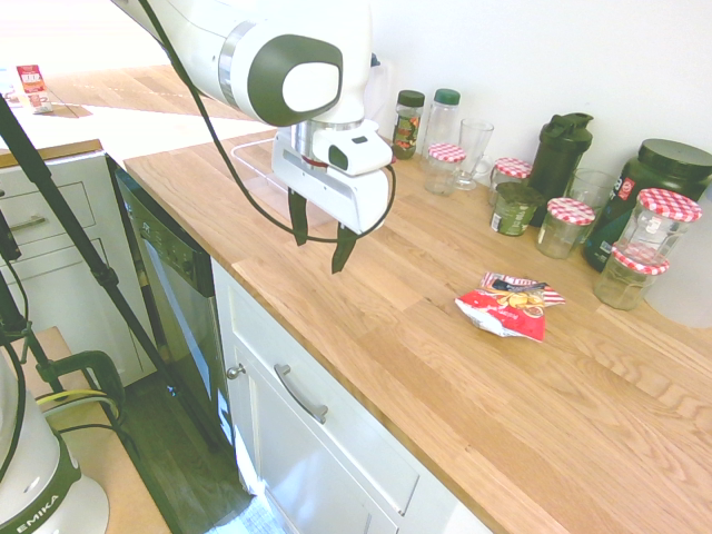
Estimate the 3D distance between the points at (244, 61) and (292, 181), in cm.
22.4
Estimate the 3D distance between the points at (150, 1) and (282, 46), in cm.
12.5
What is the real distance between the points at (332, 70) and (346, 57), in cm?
3.1
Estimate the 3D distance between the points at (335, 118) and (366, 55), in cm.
7.3
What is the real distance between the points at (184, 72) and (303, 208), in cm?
23.8
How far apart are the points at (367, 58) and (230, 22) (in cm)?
14.4
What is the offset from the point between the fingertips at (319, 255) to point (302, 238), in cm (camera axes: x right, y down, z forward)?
-2.9, -2.6, 1.4
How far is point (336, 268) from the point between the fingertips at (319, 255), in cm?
5.0
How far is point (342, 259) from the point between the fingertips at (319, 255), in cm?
5.6
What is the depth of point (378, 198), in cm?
51.7
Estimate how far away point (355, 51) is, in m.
0.451
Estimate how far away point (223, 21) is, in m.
0.417
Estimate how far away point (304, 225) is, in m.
0.655
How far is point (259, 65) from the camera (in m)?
0.383
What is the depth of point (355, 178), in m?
0.496
